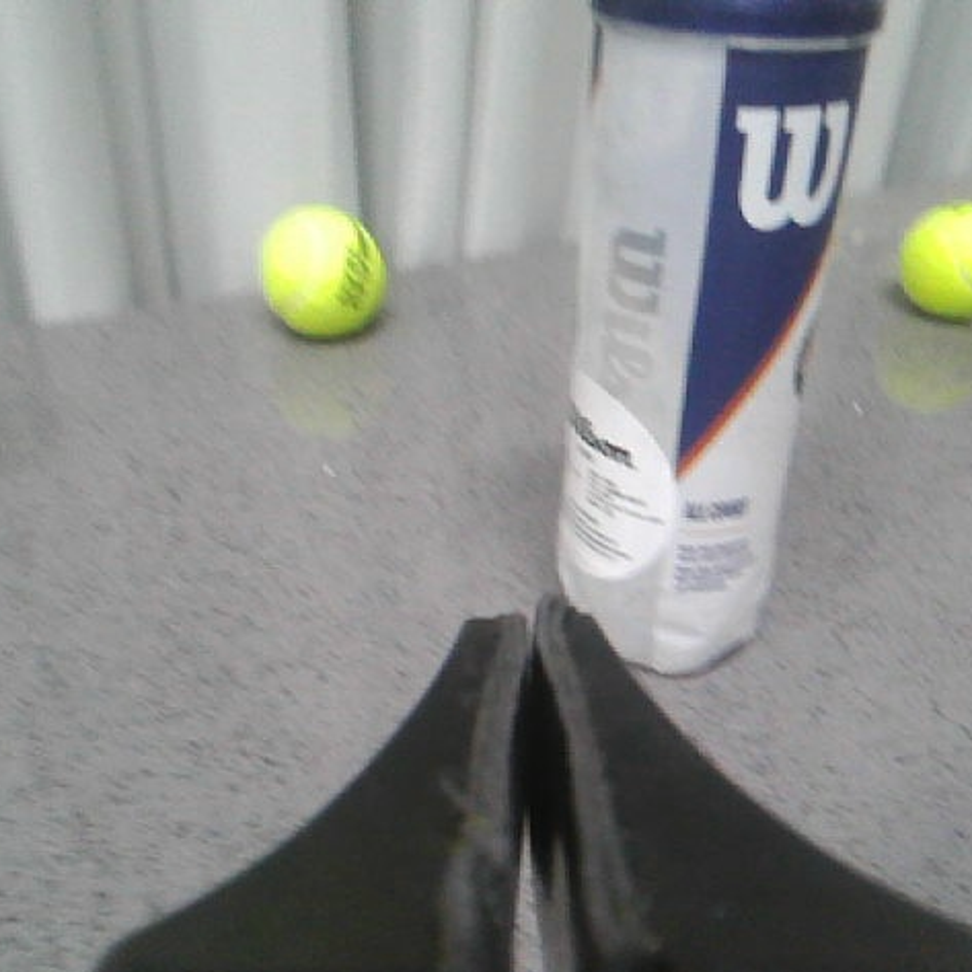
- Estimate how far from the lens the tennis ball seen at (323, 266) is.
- 513 mm.
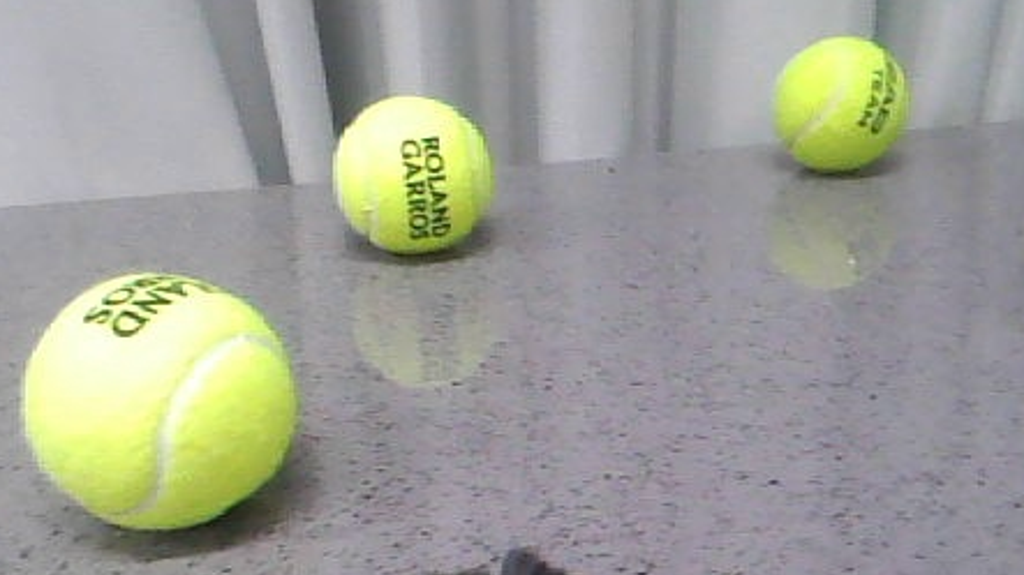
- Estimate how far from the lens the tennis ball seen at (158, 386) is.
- 276 mm.
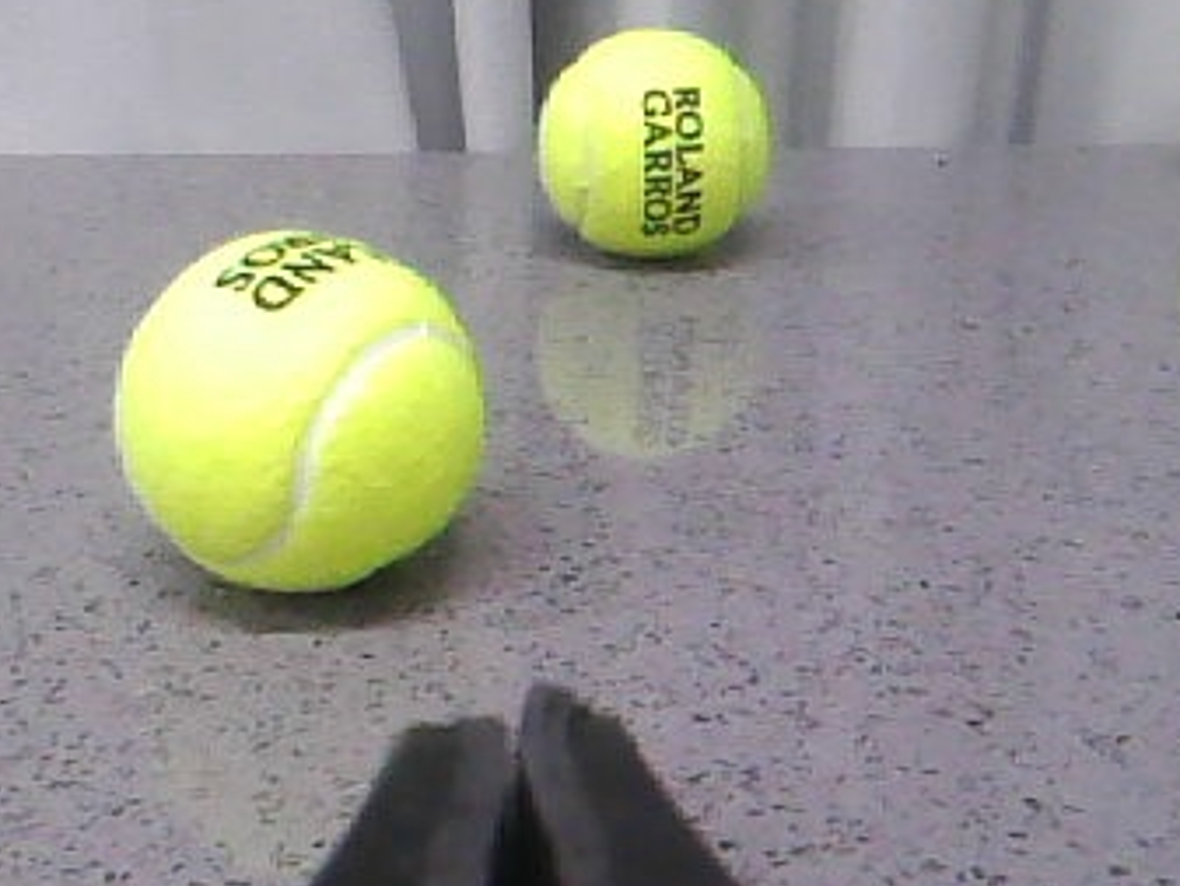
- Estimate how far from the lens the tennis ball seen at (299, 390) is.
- 297 mm.
